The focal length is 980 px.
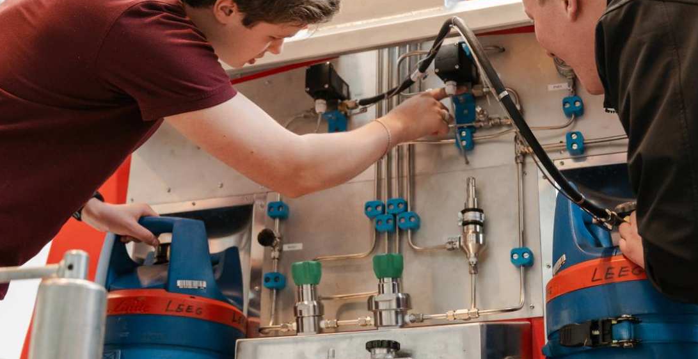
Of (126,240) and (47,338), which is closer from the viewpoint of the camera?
(47,338)

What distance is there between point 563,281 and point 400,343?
38 cm

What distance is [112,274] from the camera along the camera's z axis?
2.42m

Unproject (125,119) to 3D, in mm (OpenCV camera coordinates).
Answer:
(-385, -103, 1720)

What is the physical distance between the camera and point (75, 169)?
1659mm

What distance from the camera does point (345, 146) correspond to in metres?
1.97

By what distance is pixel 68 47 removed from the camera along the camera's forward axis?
5.27 feet

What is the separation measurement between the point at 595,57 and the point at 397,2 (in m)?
1.18

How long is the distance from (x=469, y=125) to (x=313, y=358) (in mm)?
736

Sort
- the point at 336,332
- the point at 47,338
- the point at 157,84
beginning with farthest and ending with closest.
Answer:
the point at 336,332
the point at 157,84
the point at 47,338

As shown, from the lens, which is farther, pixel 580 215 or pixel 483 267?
pixel 483 267

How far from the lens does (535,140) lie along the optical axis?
2.08 metres

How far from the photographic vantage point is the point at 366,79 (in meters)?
2.75

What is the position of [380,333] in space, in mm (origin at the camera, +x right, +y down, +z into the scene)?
(67, 326, 2085)

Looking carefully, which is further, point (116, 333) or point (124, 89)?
point (116, 333)

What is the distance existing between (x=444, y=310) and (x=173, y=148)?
0.97 meters

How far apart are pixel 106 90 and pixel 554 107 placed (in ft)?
4.05

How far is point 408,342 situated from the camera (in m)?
2.06

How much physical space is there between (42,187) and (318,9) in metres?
0.61

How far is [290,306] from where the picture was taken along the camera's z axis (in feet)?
8.37

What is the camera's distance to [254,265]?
8.65 feet

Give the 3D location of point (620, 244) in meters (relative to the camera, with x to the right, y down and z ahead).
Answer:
(0.49, 0.12, 1.75)

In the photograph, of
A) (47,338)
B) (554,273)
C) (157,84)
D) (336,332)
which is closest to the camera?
(47,338)
